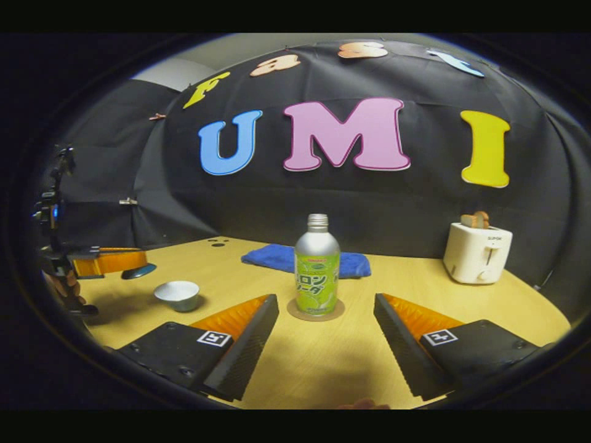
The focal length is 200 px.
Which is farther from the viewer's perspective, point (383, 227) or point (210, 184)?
point (210, 184)

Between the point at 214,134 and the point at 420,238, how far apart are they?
84.7 centimetres

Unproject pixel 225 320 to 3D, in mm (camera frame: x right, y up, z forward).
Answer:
(-46, -68, 102)

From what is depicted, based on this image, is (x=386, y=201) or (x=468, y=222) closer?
(x=468, y=222)

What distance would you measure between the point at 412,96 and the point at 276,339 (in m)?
0.720

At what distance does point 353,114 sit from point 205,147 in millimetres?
568

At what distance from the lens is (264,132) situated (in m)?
0.596

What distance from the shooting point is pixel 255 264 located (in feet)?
1.751

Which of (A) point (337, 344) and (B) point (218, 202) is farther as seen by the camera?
(B) point (218, 202)

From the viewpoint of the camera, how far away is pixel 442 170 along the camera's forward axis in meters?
0.411

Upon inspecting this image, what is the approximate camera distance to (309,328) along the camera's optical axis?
24.6 centimetres

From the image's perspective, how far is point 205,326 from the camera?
9.1 cm

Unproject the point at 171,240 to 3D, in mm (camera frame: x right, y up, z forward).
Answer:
(-593, -96, 787)

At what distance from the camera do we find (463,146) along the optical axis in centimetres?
35.8

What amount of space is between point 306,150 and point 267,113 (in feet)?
0.738

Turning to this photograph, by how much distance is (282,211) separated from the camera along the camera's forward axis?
661 mm

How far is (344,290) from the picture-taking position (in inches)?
14.48
